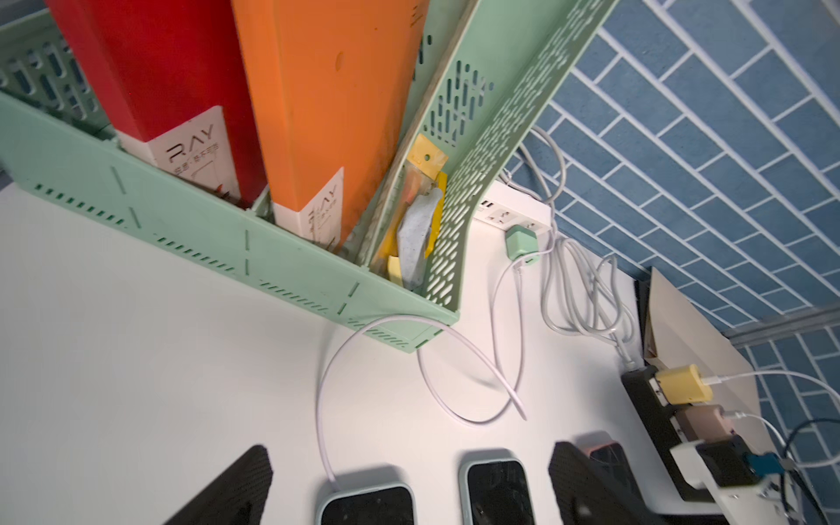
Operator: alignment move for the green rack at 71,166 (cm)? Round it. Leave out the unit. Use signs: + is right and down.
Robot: (-21, -7)
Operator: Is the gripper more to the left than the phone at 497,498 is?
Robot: yes
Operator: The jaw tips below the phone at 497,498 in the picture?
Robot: no
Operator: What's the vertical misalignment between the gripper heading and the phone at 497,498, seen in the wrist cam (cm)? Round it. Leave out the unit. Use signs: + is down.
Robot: 20
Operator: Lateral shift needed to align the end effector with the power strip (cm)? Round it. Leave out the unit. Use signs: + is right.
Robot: 14
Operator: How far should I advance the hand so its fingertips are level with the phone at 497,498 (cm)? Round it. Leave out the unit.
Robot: 9
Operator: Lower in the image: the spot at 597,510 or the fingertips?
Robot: the spot at 597,510
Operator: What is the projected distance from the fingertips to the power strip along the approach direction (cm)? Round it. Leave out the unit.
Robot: 35
